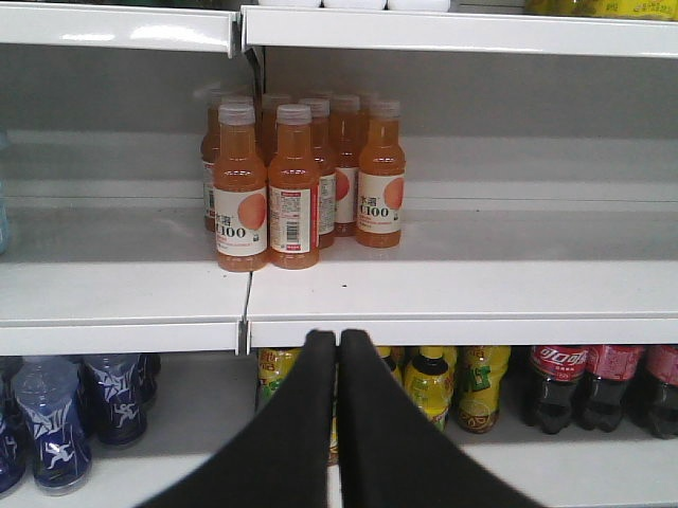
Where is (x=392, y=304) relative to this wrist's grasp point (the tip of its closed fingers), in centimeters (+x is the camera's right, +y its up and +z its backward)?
(6.3, -4.6, -46.3)

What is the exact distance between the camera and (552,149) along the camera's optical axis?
0.860 meters

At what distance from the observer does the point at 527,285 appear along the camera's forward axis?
63.9 cm

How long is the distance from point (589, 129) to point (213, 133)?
1.941ft

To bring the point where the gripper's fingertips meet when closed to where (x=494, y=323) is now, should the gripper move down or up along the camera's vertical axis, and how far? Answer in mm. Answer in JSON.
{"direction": "down", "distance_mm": 64}

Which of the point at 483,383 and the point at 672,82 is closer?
the point at 483,383

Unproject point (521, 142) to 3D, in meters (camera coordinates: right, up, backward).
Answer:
(0.300, 0.152, -0.852)

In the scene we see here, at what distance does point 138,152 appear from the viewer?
81.0 cm

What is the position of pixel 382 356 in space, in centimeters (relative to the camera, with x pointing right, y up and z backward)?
(5.9, -15.2, -66.4)

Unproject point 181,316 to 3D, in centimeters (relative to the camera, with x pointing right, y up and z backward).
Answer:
(-15.9, -8.3, -54.3)

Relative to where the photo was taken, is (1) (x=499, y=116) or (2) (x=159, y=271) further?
(1) (x=499, y=116)

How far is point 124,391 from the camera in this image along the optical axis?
0.737 metres

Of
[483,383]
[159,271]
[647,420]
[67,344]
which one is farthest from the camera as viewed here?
[647,420]

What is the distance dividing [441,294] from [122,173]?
0.526 metres

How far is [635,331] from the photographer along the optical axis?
1.923 ft

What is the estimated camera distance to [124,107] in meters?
0.784

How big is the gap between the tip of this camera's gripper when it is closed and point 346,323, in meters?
0.438

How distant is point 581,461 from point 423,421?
822 mm

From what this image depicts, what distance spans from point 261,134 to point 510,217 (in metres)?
0.441

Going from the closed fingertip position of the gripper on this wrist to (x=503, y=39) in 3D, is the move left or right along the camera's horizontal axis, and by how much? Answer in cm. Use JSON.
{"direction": "right", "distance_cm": 14.2}

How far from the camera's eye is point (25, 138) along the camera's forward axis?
0.788 m

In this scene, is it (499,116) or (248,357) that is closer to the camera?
(499,116)

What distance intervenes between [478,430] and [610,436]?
0.209 metres

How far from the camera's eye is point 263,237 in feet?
2.100

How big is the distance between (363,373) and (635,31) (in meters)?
0.484

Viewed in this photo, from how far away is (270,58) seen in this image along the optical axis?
773mm

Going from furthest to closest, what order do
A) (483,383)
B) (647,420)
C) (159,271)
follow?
1. (647,420)
2. (483,383)
3. (159,271)
